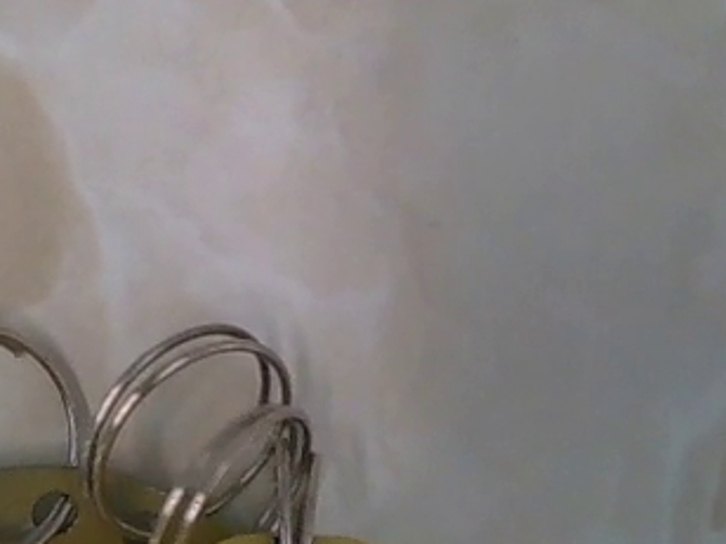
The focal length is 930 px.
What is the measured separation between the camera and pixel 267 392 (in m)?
0.100

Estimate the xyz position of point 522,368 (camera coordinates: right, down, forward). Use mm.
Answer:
(19, 11, 113)

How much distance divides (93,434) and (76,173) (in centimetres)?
2.6

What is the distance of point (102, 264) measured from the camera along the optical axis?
0.302ft

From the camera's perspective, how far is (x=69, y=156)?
0.090m

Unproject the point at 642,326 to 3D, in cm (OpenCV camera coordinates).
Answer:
(3.5, 0.7, 11.9)

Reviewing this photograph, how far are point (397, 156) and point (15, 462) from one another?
0.052 m

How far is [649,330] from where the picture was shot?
0.119 metres

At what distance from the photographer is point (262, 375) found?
0.327ft

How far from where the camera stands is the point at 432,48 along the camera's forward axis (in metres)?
0.104

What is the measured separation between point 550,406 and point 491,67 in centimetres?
4.1

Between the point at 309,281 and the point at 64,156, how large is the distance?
0.095 feet

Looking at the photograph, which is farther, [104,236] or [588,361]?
[588,361]

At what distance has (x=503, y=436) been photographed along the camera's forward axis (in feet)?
0.370

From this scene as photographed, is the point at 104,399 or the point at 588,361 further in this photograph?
the point at 588,361

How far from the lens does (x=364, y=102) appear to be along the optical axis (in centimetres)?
10.1

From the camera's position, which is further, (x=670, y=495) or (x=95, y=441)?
(x=670, y=495)

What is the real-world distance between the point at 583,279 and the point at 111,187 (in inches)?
2.26

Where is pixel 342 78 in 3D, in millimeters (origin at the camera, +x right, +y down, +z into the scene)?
(-2, -21, 100)

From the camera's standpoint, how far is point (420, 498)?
10.9 cm
